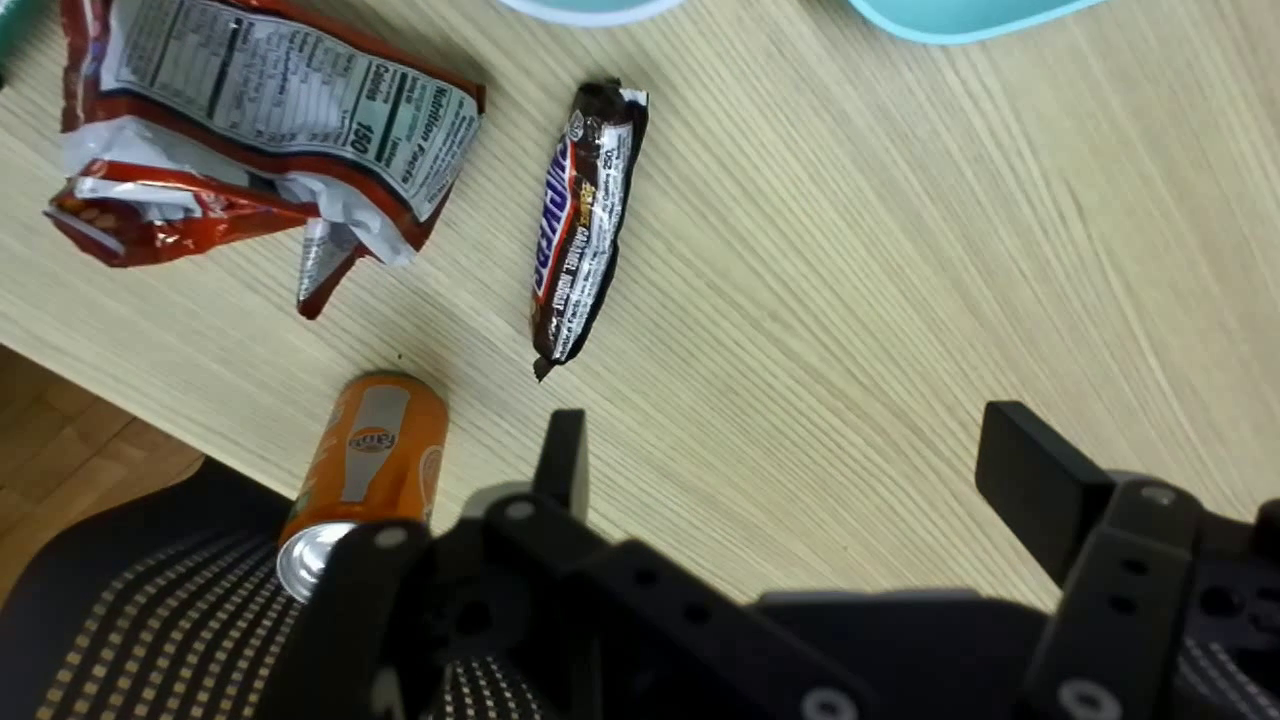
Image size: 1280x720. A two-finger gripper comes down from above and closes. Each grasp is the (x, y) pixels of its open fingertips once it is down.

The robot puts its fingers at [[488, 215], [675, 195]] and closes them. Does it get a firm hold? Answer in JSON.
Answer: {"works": true}

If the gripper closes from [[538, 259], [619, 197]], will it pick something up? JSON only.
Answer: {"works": false, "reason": "too_narrow"}

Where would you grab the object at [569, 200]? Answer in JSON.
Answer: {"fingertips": [[518, 218], [637, 239]]}

